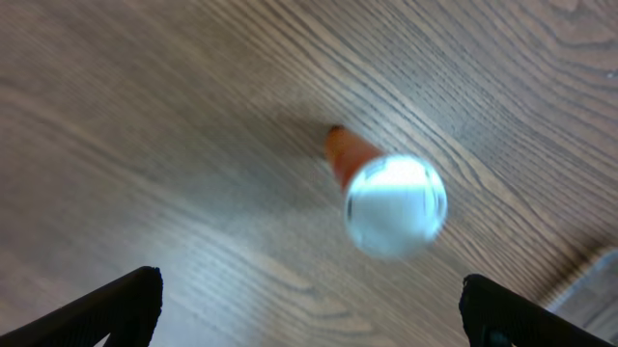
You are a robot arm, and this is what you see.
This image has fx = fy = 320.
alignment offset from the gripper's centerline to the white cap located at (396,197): 3 cm to the right, 2 cm up.
